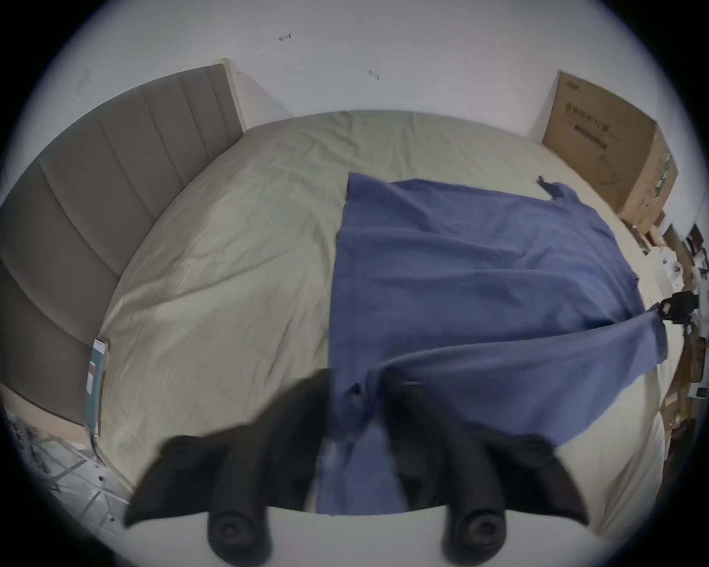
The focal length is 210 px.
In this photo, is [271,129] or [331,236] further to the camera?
[271,129]

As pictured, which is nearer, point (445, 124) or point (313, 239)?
point (313, 239)

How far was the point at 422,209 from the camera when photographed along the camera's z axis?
25.4cm

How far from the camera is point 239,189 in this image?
33.5cm

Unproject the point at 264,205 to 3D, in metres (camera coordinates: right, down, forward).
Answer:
(-0.139, -0.121, 0.290)

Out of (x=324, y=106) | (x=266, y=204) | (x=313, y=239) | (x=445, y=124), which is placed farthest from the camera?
(x=324, y=106)

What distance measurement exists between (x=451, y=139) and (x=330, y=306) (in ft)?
1.840

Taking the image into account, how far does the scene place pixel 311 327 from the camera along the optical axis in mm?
179

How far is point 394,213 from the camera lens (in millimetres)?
253

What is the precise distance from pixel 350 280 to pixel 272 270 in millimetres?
87

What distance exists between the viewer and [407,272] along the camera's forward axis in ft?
0.669

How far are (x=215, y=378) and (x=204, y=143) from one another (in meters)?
0.706

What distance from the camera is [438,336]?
0.166 m

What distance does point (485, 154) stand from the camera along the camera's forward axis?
1.298 feet

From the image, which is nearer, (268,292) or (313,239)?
(268,292)

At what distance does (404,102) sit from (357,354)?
961 mm

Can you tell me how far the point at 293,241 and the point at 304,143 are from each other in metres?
0.371

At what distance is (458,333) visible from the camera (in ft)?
0.547

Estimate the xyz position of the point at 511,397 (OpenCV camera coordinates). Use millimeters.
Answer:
(137, 99, 133)

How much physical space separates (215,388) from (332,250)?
0.605 feet

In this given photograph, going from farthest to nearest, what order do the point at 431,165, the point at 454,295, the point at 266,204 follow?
1. the point at 431,165
2. the point at 266,204
3. the point at 454,295

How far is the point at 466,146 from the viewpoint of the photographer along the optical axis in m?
0.416

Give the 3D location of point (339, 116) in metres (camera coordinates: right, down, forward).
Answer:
(-0.057, -0.616, 0.606)
